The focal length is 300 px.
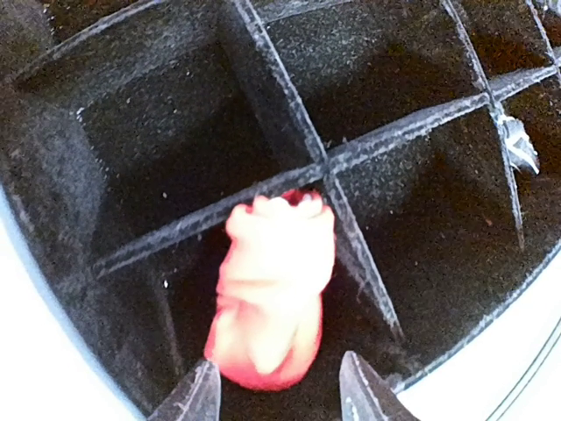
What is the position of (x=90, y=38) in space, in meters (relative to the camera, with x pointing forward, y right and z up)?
(0.076, -0.060, 0.057)

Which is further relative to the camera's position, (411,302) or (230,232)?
(411,302)

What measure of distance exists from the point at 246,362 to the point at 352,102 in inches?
5.20

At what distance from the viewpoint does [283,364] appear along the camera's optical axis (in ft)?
0.355

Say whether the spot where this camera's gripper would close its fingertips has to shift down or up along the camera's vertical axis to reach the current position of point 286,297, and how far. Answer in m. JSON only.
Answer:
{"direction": "up", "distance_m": 0.023}

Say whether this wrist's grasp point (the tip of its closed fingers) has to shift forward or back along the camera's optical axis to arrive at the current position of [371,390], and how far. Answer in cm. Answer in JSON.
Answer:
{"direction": "back", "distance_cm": 2.6}

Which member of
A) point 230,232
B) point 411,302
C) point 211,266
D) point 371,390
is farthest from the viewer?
point 211,266

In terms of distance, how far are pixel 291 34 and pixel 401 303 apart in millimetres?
142

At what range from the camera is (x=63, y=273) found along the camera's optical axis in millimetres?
72

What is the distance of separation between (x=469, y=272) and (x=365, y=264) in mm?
63

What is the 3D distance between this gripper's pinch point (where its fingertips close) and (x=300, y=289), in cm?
2.8

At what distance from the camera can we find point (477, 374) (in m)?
0.196

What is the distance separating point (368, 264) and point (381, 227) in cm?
6.2

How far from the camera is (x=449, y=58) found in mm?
112

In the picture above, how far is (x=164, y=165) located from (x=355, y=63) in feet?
0.364

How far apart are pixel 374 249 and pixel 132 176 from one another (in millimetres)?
130

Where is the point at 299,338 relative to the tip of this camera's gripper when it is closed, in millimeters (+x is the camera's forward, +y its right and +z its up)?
(19, 8, 3)

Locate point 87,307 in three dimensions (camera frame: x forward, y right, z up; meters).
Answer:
(0.077, -0.057, -0.029)

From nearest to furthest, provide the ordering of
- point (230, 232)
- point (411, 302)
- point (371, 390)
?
1. point (371, 390)
2. point (230, 232)
3. point (411, 302)

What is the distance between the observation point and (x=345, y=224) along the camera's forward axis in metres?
0.099

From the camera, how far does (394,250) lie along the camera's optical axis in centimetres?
15.6

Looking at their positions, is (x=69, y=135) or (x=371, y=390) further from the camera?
(x=69, y=135)

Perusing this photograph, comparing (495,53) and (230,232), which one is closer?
(230,232)

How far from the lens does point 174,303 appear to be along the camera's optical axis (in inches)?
5.61

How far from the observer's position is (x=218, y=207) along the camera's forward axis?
92 millimetres

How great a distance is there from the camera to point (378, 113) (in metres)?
0.148

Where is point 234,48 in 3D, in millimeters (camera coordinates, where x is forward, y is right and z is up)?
(111, -16, 67)
